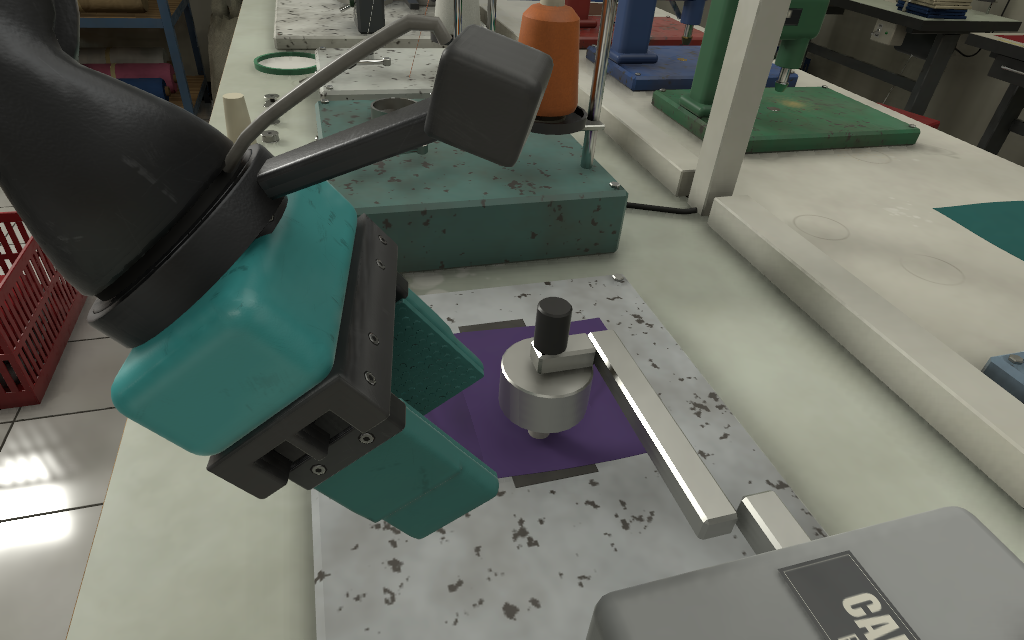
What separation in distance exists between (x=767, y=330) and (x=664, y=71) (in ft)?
2.813

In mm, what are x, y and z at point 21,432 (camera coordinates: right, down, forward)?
(-1186, 272, 1484)

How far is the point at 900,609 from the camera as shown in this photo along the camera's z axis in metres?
0.201

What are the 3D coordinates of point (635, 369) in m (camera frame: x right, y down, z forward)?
(0.078, 0.031, 0.385)

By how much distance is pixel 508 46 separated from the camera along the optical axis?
0.145 m

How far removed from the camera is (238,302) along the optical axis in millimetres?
145

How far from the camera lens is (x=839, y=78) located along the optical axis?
3.827 metres

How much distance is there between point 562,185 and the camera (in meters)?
0.669

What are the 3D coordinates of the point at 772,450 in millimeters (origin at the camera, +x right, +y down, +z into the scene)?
(205, 103, 484)

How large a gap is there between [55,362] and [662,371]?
1788mm

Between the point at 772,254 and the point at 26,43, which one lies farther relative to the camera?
the point at 772,254

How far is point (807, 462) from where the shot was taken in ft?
1.562

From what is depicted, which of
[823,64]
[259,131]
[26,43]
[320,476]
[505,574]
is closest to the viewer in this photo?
[26,43]

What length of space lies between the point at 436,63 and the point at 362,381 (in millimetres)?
1019

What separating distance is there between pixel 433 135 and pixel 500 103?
1.9 cm

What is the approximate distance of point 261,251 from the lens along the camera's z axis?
0.162m

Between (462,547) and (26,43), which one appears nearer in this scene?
(26,43)

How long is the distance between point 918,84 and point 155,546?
11.666 ft

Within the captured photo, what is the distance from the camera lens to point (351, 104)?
0.838 meters

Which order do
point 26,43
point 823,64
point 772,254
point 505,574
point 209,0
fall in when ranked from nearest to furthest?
point 26,43 → point 505,574 → point 772,254 → point 209,0 → point 823,64

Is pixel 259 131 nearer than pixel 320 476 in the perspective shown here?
Yes

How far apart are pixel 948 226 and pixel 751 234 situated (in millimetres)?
345

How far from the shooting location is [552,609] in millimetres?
343
